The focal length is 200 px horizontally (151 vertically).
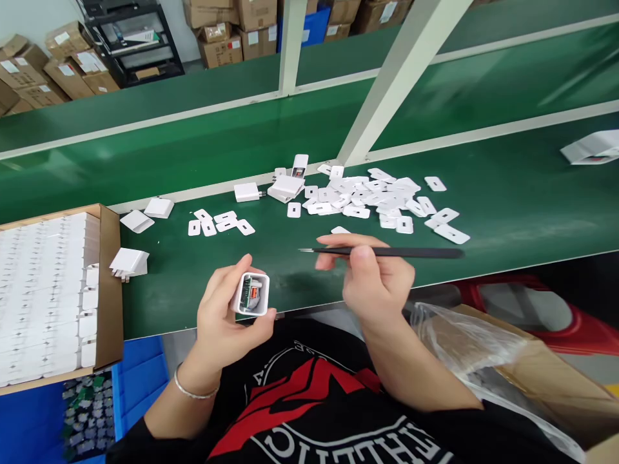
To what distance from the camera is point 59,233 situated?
0.882 feet

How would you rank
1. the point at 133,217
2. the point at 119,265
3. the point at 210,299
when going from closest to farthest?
the point at 210,299 → the point at 119,265 → the point at 133,217

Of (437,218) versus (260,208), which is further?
(437,218)

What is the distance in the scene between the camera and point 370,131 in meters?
0.444

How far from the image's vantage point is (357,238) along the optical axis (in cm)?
21.9

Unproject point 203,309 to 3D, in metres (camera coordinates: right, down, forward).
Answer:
(-0.103, 0.105, 0.186)

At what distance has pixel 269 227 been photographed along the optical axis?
0.424 meters

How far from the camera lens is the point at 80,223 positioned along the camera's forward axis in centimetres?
29.3

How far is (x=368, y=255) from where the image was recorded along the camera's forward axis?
0.208 metres

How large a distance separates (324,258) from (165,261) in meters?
0.317

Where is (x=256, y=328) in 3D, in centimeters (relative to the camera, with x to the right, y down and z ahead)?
(-4.9, 12.2, 19.0)

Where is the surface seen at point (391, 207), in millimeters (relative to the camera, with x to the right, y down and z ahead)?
(146, -64, 479)

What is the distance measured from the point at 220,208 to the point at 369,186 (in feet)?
1.066

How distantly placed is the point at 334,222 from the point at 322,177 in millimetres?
147

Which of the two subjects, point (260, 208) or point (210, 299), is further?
point (260, 208)

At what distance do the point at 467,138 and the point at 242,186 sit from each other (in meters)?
0.525

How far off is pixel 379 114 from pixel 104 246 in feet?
1.893

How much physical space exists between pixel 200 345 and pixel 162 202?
377 mm

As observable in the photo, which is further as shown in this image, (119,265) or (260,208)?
(260,208)

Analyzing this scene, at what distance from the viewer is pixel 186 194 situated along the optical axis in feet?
1.401

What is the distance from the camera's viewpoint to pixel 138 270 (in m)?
0.295

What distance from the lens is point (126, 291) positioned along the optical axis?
0.302 meters

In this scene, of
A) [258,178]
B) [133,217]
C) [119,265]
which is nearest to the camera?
[119,265]
